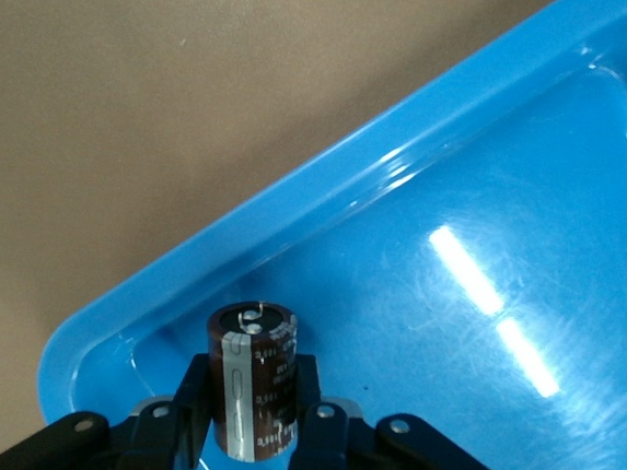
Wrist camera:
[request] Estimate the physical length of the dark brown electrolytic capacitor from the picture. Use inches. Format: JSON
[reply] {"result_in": 2.1}
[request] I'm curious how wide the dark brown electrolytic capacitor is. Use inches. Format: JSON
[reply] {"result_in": 1.1}
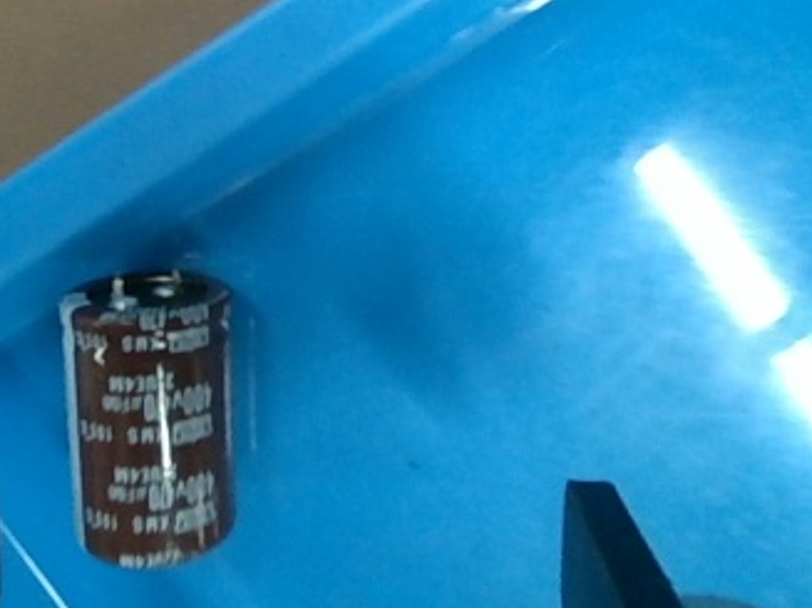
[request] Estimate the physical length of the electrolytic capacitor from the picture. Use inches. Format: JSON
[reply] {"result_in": 2.0}
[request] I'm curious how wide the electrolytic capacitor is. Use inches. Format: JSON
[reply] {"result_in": 1.1}
